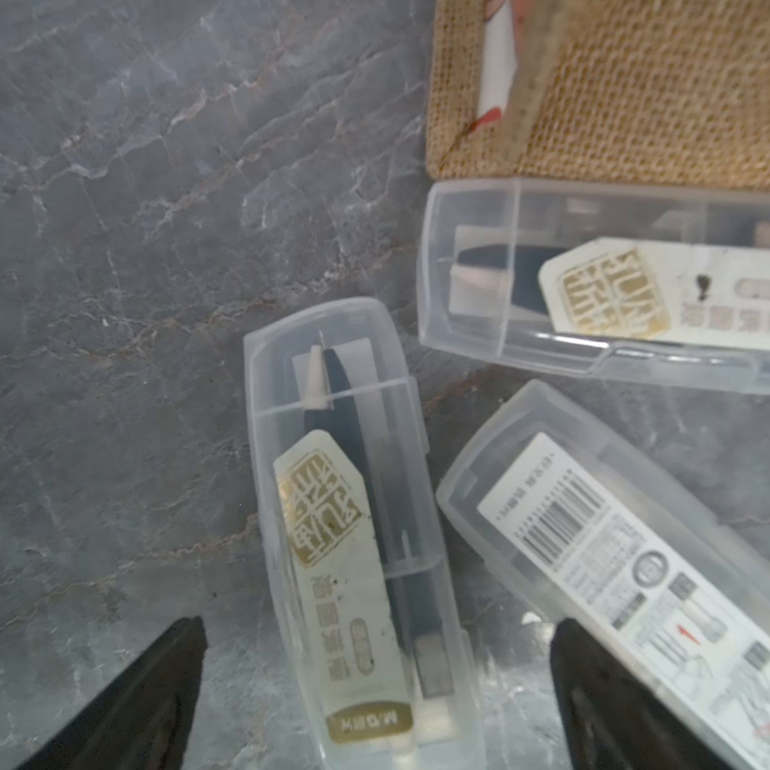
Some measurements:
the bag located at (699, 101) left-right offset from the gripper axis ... right 7 cm
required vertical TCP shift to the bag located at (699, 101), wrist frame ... up 10 cm
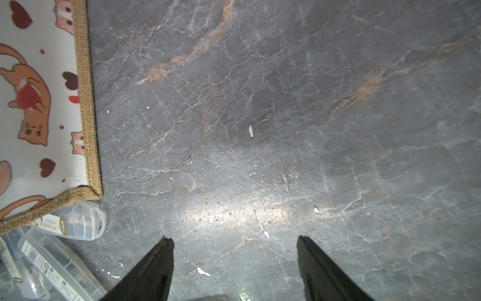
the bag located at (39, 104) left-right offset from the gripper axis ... left 16 cm
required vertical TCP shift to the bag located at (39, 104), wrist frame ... up 6 cm
